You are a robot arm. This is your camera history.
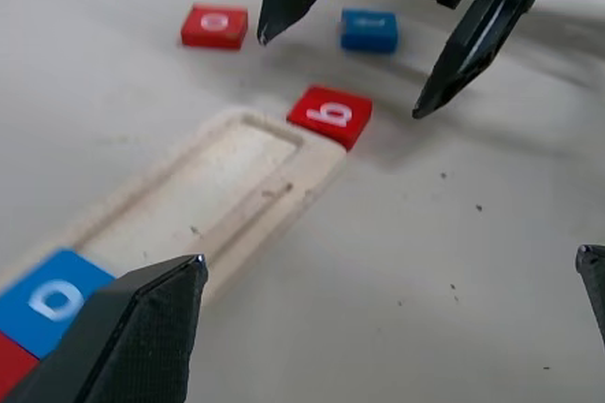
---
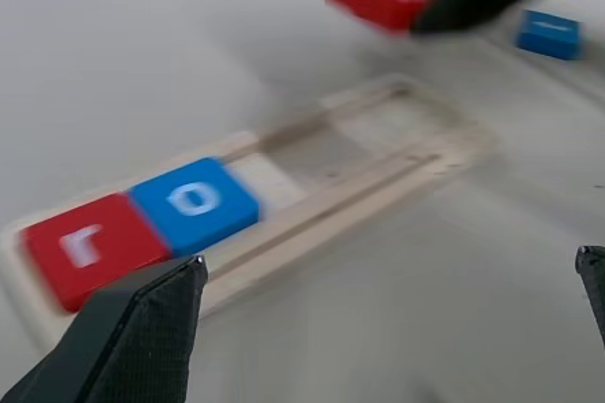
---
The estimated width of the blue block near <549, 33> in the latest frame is three centimetres.
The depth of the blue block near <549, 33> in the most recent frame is twenty-eight centimetres.
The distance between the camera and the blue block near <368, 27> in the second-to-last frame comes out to twenty-nine centimetres.
